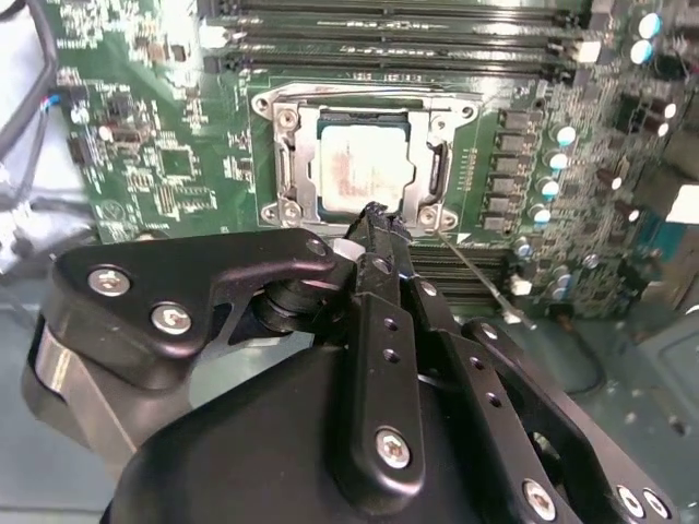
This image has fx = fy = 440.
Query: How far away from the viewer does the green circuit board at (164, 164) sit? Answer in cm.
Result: About 21.5 cm
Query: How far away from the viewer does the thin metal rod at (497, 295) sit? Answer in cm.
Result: About 24.1 cm
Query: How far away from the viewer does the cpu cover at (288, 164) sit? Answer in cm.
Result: About 20.7 cm
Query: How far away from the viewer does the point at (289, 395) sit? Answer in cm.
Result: About 7.1 cm
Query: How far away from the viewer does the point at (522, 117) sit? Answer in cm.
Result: About 19.1 cm
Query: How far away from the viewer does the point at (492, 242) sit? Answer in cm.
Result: About 23.4 cm
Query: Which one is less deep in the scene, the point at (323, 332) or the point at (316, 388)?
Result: The point at (316, 388)
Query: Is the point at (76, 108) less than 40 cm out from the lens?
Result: Yes
